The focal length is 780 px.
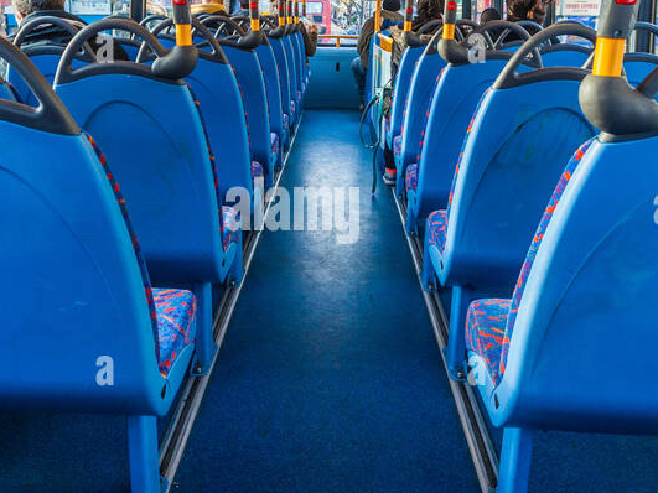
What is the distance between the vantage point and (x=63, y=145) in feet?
5.09

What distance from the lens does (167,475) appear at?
8.30 feet

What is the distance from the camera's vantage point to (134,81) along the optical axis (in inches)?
103

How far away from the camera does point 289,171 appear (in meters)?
7.74

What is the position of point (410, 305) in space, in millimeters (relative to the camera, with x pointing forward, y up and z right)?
(4155, -315, 424)

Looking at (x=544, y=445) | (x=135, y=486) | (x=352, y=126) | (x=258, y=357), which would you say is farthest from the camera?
(x=352, y=126)

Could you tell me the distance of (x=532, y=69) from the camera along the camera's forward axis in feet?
8.57

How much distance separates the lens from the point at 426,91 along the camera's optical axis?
172 inches

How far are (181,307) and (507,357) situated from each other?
3.45 feet

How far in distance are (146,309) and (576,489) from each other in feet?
5.10

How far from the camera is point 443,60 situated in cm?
411

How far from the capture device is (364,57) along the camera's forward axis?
11.8 m

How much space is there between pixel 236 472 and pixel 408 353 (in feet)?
3.97

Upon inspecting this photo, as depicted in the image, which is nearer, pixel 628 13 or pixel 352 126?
pixel 628 13

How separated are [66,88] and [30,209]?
1142 mm

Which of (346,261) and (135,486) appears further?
(346,261)

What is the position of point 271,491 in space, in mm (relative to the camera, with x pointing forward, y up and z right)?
(2476, -785, -186)

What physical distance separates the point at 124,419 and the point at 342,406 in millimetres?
830

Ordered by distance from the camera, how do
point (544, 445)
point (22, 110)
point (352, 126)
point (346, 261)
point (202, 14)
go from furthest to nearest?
point (352, 126)
point (202, 14)
point (346, 261)
point (544, 445)
point (22, 110)

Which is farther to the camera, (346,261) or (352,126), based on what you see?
(352,126)

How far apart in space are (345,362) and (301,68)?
7.72m

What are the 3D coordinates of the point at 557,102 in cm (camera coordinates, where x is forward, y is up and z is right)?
(272, 49, 77)

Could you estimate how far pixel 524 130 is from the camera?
2738 mm
